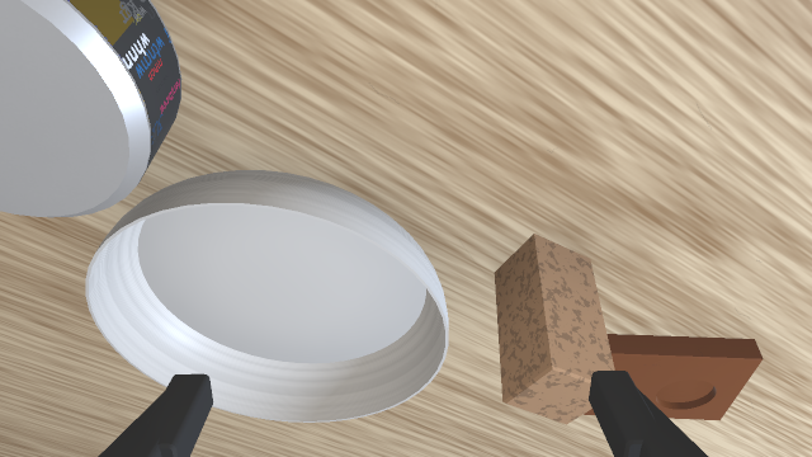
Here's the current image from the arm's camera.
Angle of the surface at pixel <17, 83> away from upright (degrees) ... 90°
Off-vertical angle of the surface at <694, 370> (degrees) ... 90°
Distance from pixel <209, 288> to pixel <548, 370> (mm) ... 145 millimetres
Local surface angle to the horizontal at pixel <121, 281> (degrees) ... 65°
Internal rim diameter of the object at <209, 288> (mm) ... 133 millimetres
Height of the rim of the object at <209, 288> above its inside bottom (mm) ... 26 millimetres
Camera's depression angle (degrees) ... 46°
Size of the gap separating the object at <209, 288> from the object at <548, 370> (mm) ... 18 millimetres
